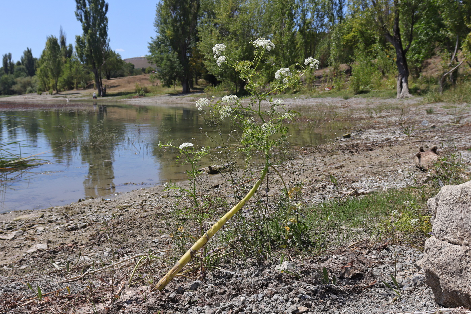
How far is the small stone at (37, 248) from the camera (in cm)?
442.6
